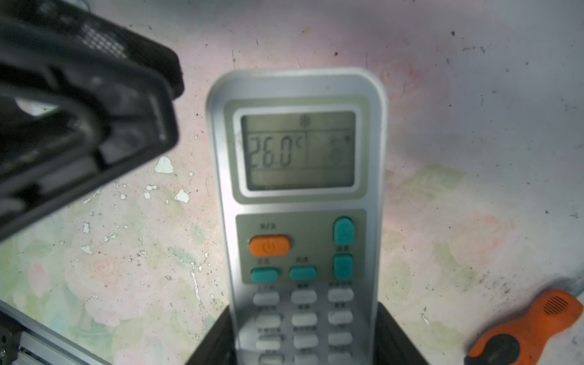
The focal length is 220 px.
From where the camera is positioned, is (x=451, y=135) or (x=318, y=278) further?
(x=451, y=135)

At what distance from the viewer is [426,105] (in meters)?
0.186

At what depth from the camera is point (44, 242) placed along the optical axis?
28.1 cm

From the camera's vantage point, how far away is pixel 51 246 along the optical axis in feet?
0.918

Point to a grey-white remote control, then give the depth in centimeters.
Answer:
(298, 187), 6.7 centimeters

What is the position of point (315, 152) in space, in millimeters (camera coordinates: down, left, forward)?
(-8, -7, 66)

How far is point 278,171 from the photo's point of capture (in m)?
0.067

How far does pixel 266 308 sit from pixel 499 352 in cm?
22.3

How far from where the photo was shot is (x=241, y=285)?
0.073 meters

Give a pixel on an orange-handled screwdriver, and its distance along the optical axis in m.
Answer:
[526, 333], 0.168 m

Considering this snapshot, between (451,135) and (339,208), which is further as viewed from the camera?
(451,135)

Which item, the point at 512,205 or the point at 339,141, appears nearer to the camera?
the point at 339,141

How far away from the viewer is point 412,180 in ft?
0.634

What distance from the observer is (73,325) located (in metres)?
0.286

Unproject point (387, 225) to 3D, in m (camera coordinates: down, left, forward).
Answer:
(0.038, -0.089, 0.201)

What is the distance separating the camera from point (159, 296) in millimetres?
256

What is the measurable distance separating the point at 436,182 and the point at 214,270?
0.234 m

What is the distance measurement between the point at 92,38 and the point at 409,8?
0.216 metres

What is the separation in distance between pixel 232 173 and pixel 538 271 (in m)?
0.269
